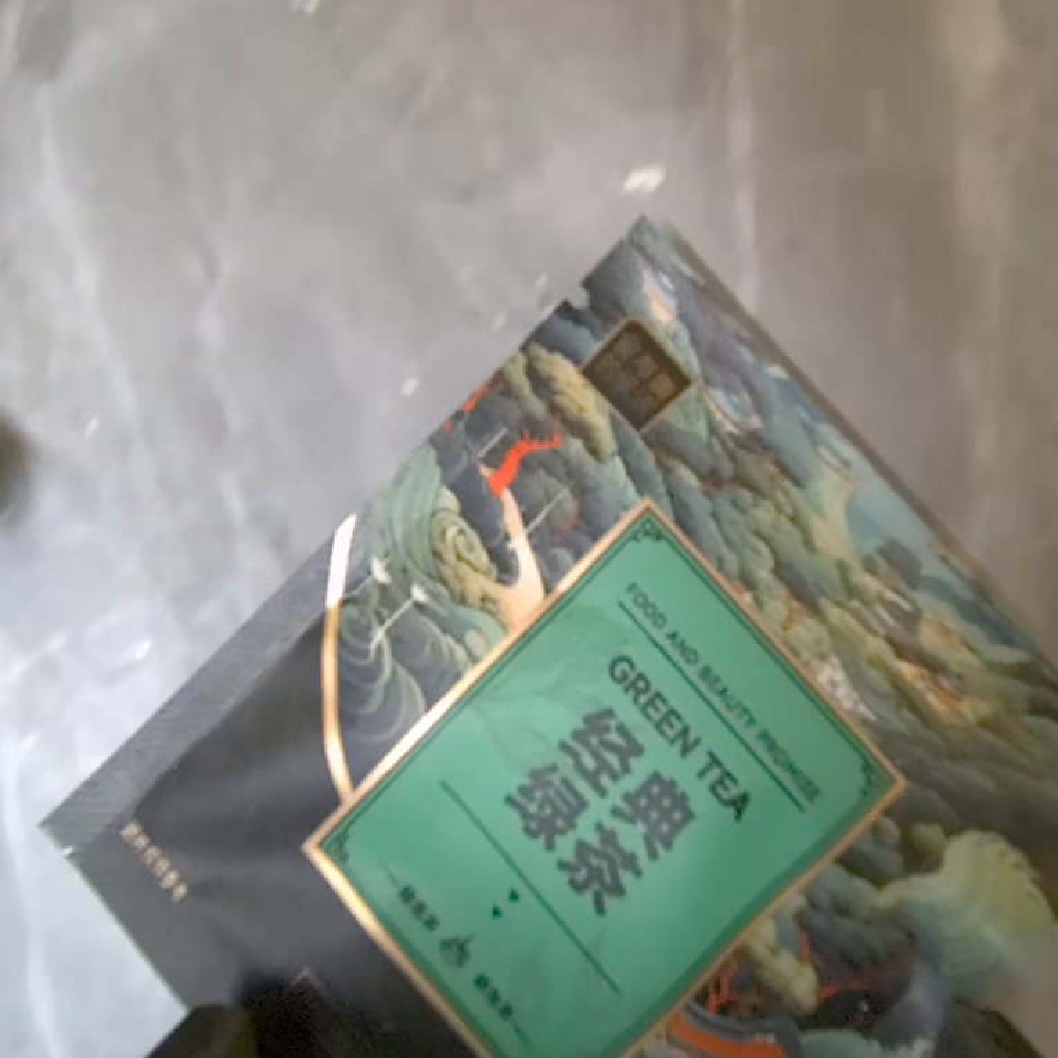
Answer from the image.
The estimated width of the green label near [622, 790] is 5.1 cm.
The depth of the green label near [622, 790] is 10.2 cm.
